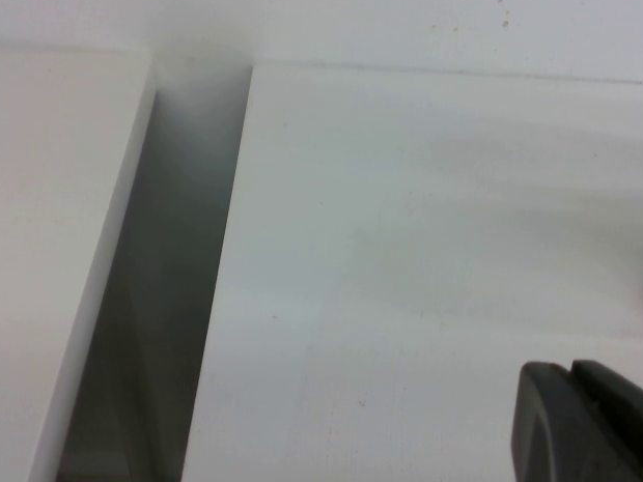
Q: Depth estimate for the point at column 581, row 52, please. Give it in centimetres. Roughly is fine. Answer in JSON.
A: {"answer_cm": 58}
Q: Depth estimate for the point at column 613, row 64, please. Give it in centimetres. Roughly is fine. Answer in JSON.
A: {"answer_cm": 59}
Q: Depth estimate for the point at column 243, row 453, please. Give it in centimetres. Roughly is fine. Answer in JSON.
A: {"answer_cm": 27}
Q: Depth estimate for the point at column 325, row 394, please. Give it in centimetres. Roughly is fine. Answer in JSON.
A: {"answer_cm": 30}
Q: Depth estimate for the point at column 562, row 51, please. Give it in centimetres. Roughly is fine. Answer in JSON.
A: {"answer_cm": 58}
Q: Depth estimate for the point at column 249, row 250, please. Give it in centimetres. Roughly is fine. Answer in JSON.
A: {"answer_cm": 37}
